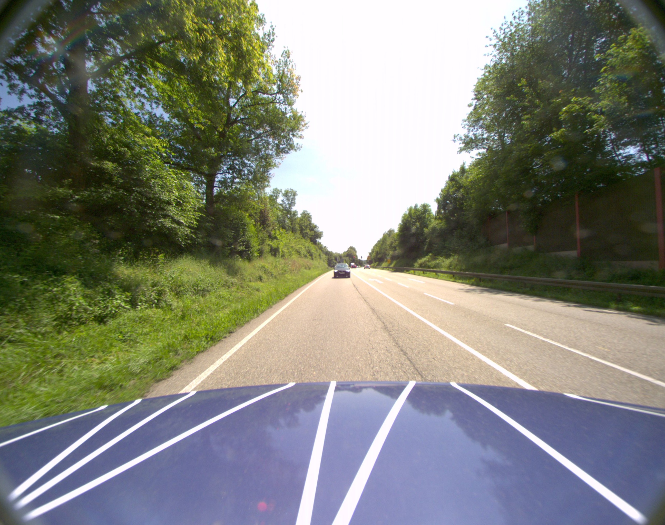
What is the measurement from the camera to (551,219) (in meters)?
14.4

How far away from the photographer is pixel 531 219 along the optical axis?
15.7 m

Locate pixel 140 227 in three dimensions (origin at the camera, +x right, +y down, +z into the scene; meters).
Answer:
(-6.78, -1.32, 8.18)

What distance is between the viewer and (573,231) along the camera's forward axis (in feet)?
41.8

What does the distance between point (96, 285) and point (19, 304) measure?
1.75 meters

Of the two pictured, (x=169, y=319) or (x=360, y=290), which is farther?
(x=360, y=290)

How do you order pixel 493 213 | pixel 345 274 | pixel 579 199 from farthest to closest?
pixel 493 213
pixel 345 274
pixel 579 199

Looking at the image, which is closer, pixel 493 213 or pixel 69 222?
pixel 69 222

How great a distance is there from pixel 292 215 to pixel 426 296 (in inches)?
1641

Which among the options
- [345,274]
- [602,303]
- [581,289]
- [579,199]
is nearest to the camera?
[602,303]

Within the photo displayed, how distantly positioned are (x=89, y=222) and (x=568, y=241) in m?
22.4

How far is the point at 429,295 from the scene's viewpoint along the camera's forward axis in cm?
1088

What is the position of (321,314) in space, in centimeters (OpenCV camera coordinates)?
(-41, 159, 754)

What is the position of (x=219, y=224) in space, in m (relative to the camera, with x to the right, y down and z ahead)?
(-7.64, -2.69, 15.59)

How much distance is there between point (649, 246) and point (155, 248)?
62.8 ft

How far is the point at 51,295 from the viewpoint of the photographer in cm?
447

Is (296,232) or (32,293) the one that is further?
(296,232)

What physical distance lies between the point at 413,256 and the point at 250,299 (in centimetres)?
3670

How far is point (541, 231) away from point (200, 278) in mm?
20176

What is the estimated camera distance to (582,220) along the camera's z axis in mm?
12071

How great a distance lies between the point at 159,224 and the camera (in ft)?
26.1

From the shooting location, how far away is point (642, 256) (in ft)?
30.3

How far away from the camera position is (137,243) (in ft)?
27.8
